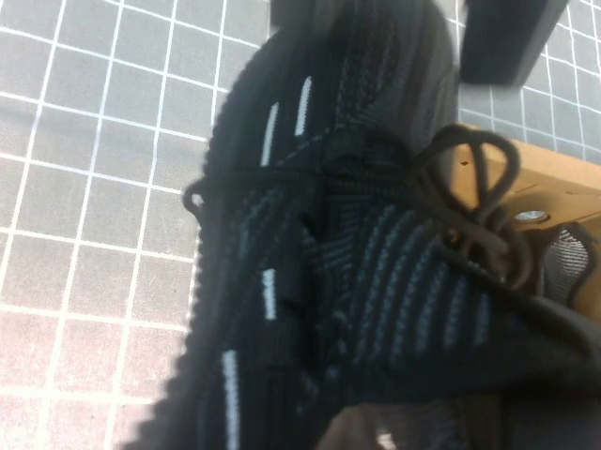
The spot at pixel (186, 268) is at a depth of 40 centimetres.
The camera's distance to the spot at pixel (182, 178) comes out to 41 centimetres.
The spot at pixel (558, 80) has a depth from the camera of 63 centimetres.
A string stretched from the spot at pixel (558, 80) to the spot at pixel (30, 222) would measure 55 centimetres.
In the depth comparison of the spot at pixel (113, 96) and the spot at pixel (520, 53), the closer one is the spot at pixel (520, 53).
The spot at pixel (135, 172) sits 40 centimetres from the camera.
